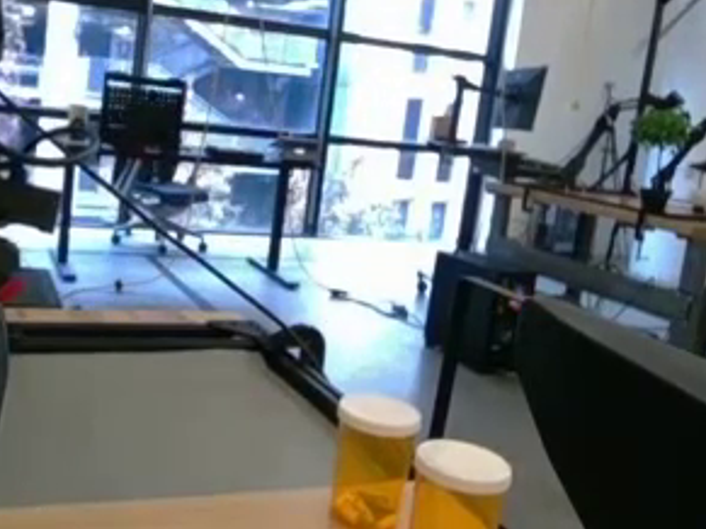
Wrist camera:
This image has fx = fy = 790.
Would point (115, 452) be farther from the viewpoint than point (331, 18)?
Nope
Would point (401, 81) be farther from the viewpoint than point (23, 13)?
Yep
Would point (86, 486) be farther from the viewpoint than point (219, 241)?
Nope
What's the range from the camera to point (314, 231)? A rough figure will do.
In this image, the depth of point (314, 231) is roughly 4.6 meters.
Distance between point (314, 231) and point (331, 18) please
A rough figure will do.
Measured in 3D, the distance from point (314, 231) to point (331, 18) is 1.2 meters.
